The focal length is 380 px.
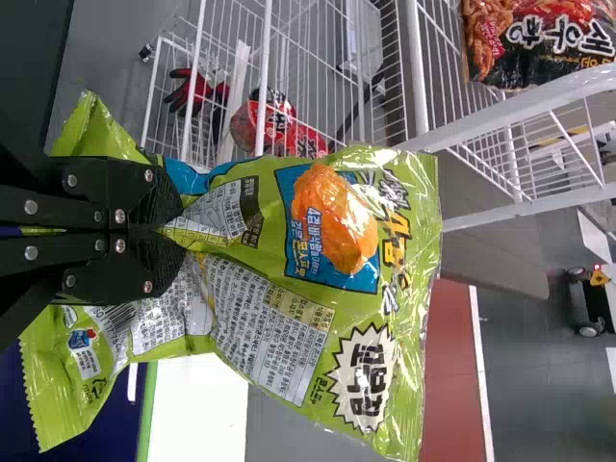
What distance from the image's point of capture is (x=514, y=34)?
486mm

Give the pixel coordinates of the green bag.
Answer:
[318, 289]

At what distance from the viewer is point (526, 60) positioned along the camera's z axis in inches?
19.20

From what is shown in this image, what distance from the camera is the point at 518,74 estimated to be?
19.57 inches

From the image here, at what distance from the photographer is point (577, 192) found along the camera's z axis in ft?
1.583

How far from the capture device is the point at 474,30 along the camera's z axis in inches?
20.00

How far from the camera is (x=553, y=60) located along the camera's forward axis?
0.476m

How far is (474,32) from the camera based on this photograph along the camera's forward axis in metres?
0.508

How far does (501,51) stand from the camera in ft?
1.615

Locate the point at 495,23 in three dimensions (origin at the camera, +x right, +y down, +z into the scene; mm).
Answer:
(241, -271, 495)
